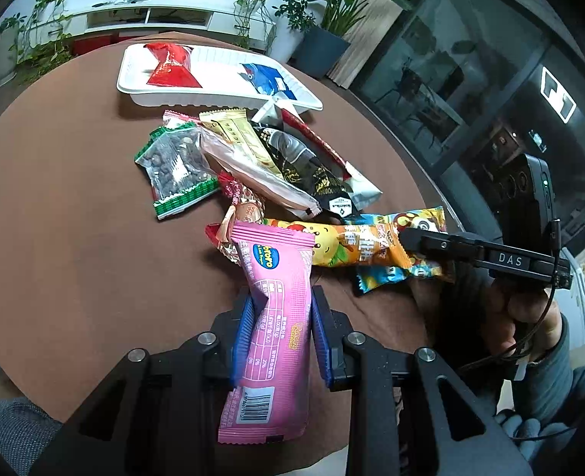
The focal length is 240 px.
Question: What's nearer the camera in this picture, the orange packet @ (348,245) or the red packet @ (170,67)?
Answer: Going with the orange packet.

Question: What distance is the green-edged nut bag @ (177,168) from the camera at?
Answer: That's 6.4 inches.

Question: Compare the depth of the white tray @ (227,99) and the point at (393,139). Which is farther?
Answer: It's the point at (393,139).

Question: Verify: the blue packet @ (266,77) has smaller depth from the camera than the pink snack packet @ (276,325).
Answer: no

